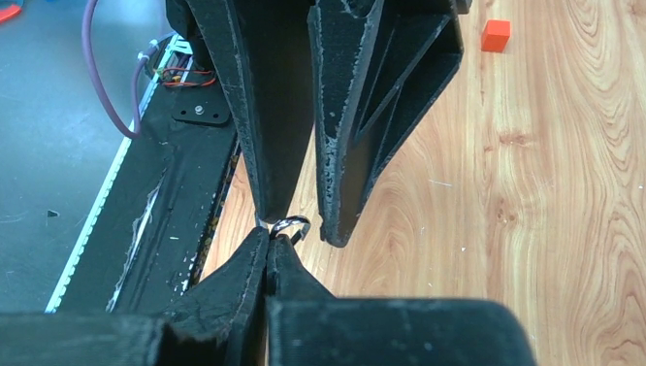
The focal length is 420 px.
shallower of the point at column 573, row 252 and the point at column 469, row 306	The point at column 469, row 306
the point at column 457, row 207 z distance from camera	41.7 centimetres
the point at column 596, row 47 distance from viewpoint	51.3 centimetres
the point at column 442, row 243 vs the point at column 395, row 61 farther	The point at column 442, row 243
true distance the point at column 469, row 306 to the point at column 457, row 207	39.9 centimetres
